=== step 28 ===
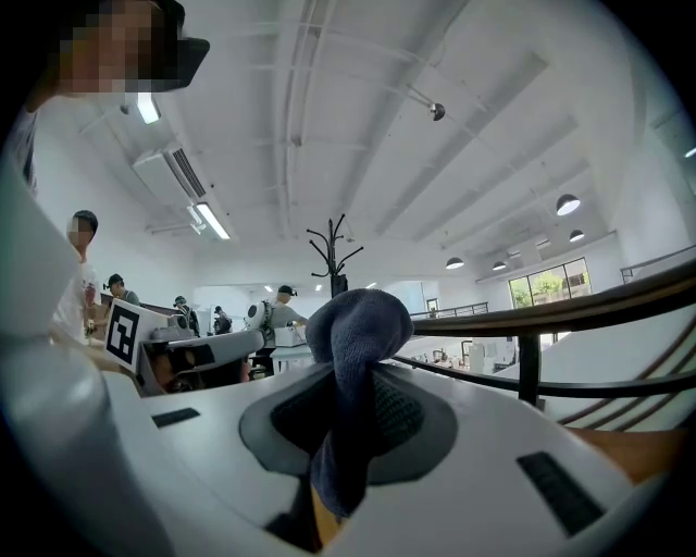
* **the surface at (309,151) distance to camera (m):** 2.8
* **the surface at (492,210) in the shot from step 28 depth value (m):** 4.1
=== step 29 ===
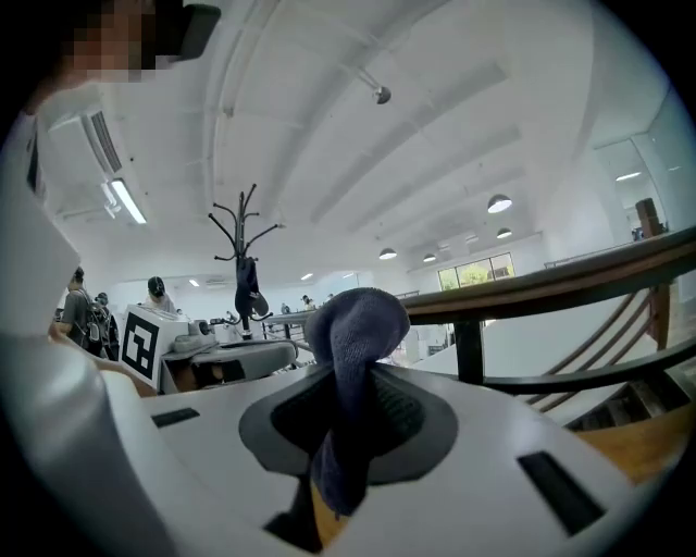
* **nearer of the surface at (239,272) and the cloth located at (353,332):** cloth located at (353,332)
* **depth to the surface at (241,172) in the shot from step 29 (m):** 2.9
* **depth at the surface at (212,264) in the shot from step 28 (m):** 4.8
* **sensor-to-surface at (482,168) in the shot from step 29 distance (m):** 3.2
